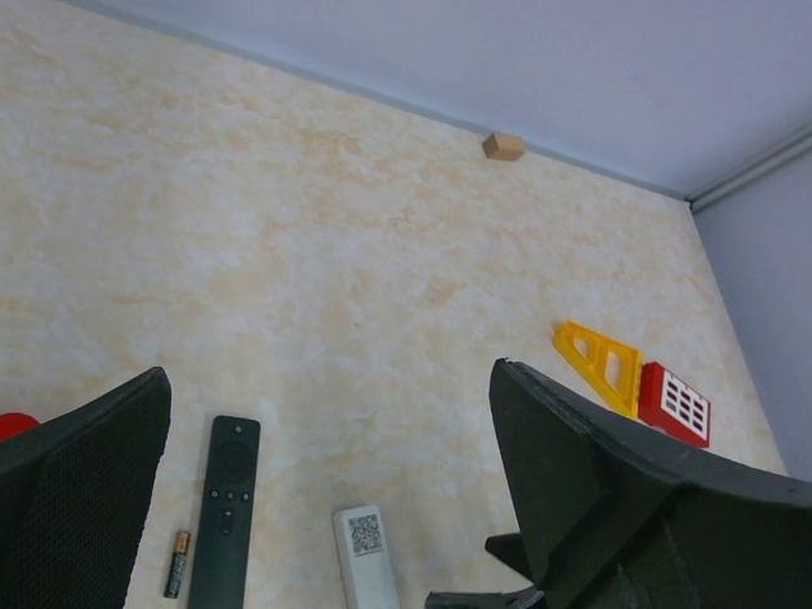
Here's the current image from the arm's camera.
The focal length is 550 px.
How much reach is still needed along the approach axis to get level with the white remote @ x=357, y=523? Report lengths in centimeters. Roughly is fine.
7
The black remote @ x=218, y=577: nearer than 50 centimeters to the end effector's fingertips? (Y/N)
Y
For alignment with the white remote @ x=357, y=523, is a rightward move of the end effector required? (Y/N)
Y
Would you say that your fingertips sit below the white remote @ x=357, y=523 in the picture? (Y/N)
N
